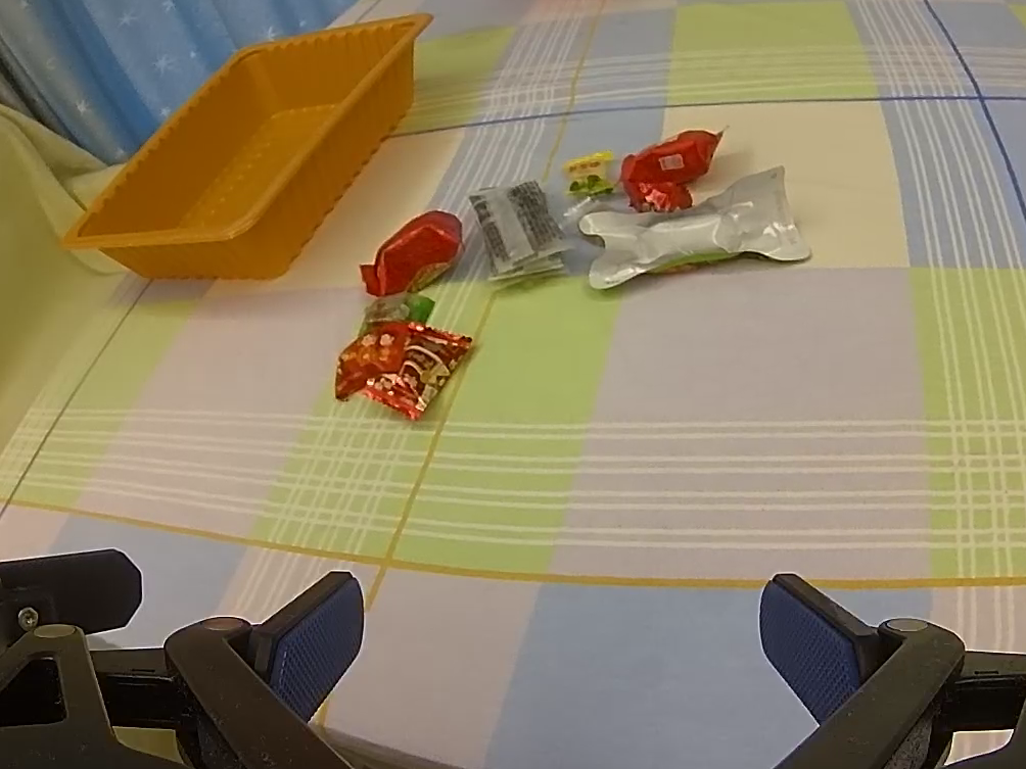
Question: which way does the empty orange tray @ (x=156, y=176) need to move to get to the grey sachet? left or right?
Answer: right

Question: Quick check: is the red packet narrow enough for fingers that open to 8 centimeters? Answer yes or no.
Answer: yes

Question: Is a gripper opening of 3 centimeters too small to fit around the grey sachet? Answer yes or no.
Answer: yes

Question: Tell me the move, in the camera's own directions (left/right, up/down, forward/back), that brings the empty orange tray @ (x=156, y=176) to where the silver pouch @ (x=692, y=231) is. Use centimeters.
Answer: 39.5 centimeters to the right / 9.8 centimeters down / 16.4 centimeters back

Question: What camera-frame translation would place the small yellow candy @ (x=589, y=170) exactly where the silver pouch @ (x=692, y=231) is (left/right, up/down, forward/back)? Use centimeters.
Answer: 4.9 centimeters to the right / 5.4 centimeters down / 7.3 centimeters back

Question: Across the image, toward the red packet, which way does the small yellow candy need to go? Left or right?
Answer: left

